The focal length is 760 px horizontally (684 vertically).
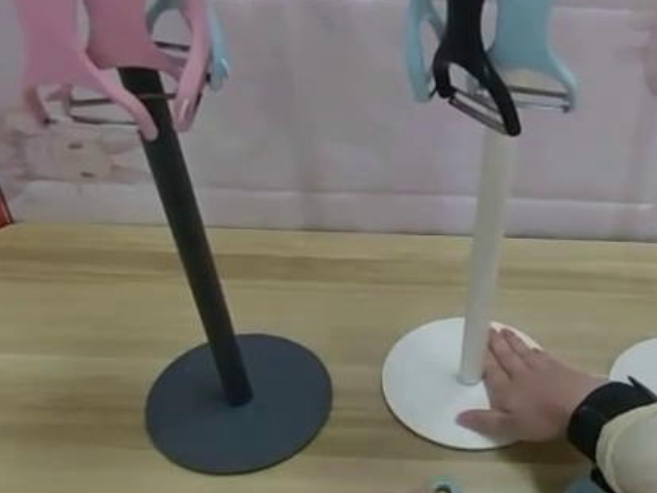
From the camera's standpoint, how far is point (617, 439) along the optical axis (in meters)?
0.417

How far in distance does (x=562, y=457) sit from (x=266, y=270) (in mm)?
325

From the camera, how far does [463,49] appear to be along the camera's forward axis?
0.349m

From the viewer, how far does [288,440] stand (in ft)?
1.842

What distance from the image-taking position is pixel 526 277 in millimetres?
684

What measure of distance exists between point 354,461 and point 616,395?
0.196m

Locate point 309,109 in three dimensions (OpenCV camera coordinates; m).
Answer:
(-0.015, -0.132, 0.676)

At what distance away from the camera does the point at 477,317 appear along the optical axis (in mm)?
532

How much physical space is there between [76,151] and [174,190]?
32.9 cm

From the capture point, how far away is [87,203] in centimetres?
76.0

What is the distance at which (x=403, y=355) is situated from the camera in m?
0.604

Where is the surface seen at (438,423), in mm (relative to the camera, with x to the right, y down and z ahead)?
(82, 146, 555)

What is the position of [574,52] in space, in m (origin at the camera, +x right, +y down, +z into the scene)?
(0.206, -0.180, 0.619)

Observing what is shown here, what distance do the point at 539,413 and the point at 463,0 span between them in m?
0.306

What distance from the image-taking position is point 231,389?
0.578m

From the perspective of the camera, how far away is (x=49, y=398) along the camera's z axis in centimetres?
60.7
